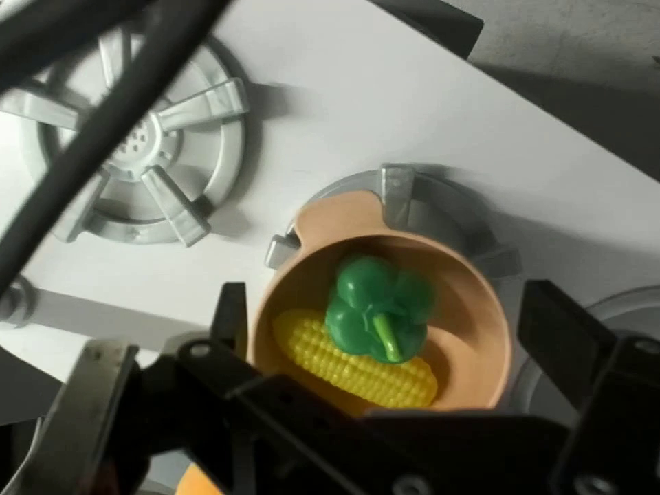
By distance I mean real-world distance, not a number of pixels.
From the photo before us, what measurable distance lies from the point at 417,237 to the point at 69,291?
0.228 metres

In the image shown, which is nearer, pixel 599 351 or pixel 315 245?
pixel 599 351

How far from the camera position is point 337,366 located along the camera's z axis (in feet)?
0.823

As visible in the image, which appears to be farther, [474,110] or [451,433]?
[474,110]

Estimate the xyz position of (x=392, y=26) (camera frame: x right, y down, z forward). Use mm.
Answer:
(32, -116, 267)

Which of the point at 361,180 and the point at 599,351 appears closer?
the point at 599,351

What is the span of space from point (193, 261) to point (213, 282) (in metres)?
0.018

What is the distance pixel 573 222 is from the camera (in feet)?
0.963

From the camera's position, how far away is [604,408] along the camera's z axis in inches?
3.54

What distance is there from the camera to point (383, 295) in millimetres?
213

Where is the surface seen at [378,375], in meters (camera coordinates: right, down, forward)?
(0.024, 0.063, 0.252)

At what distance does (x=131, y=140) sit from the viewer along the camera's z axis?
276 mm

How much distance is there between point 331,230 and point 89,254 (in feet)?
0.571

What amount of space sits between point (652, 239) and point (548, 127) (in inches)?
3.50

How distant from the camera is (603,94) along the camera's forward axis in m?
1.121

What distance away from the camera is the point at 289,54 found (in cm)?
27.1

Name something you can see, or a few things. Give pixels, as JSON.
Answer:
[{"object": "black cable", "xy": [34, 227]}]

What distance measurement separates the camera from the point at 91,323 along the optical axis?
0.318 metres
